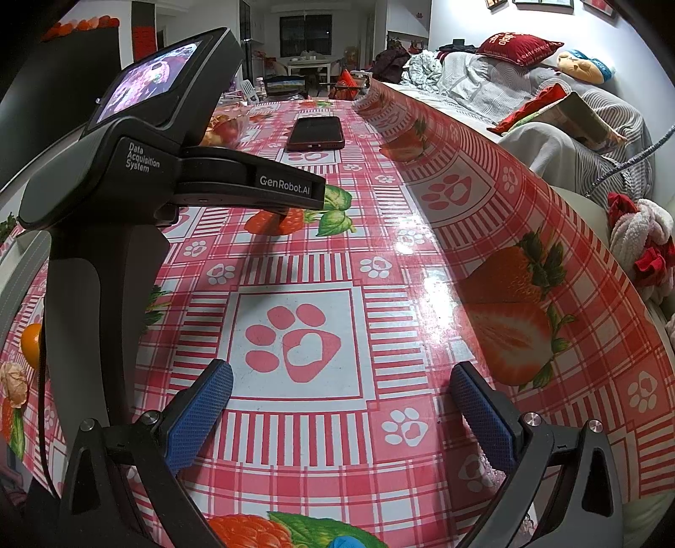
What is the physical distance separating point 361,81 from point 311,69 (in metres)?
3.582

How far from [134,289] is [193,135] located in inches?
2.43

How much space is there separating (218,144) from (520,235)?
34.6 centimetres

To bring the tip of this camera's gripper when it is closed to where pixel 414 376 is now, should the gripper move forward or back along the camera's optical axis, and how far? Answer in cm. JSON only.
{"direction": "back", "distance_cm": 1.9}

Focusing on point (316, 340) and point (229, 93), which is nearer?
point (316, 340)

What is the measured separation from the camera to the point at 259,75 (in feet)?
12.935

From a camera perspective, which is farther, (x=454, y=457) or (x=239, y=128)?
(x=239, y=128)

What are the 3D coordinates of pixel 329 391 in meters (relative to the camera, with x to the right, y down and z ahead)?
(-0.005, 0.045, 0.106)

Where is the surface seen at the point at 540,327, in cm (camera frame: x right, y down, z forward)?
(10.2, 2.0, 10.4)

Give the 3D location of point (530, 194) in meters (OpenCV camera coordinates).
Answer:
(0.112, -0.055, 0.116)

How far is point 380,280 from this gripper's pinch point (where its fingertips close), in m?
0.050

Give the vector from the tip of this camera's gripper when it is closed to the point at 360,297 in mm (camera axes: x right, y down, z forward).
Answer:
(10, -31, 12)

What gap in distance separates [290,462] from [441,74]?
2.666 m

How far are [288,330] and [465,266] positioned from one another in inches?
4.42

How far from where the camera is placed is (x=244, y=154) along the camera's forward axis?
8.2 cm

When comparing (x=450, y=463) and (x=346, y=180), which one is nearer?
(x=450, y=463)

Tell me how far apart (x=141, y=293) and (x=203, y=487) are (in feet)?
0.274

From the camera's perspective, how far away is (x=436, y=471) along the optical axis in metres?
0.080

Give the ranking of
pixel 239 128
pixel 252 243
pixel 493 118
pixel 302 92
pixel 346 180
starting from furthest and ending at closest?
1. pixel 493 118
2. pixel 302 92
3. pixel 239 128
4. pixel 346 180
5. pixel 252 243

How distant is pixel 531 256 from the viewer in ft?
0.390

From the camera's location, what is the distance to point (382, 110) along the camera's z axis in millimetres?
393

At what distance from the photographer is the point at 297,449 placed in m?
0.088

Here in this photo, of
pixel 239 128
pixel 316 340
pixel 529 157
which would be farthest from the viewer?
pixel 529 157

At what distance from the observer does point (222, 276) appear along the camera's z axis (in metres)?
0.150

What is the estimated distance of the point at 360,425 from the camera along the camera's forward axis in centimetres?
9.6

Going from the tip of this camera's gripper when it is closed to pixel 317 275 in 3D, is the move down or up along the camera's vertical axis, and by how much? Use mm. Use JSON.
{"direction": "up", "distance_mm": 44}

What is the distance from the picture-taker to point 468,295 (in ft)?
0.452
